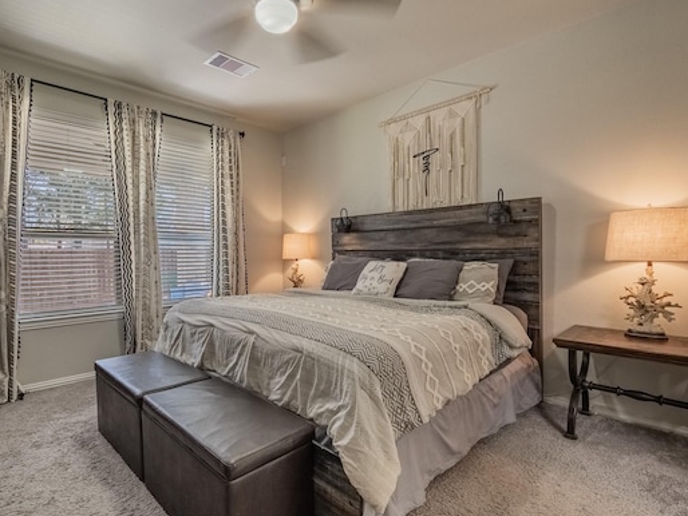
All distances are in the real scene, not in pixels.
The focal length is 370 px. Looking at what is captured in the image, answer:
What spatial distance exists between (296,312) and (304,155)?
9.49ft

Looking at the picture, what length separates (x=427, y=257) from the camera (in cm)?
345

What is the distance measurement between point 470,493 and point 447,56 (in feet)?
10.1

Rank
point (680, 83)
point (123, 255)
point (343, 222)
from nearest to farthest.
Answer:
point (680, 83) < point (123, 255) < point (343, 222)

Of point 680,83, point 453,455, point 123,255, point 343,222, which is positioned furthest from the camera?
point 343,222

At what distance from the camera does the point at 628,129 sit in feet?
8.55

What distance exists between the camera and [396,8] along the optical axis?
7.93 ft

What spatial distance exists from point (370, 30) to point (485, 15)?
775mm

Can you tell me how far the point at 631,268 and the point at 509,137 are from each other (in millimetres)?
1263

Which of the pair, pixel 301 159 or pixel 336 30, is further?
pixel 301 159

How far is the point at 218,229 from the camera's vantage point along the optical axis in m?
4.11

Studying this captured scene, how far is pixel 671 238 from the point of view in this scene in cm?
221

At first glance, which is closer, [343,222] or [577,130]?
[577,130]

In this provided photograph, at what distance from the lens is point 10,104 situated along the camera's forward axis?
267 cm

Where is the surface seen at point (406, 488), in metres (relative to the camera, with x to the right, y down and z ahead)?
(0.25, 0.96, 1.63)

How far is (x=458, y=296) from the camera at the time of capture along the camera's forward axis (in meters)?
2.81

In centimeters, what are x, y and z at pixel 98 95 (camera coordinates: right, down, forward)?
(-227, -150, 320)

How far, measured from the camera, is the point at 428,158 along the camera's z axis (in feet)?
11.5

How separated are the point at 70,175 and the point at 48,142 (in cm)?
31

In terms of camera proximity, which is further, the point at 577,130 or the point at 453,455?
the point at 577,130

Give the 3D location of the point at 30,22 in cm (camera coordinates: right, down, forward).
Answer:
(-217, -163, 234)

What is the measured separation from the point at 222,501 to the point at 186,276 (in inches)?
120

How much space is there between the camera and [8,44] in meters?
2.60
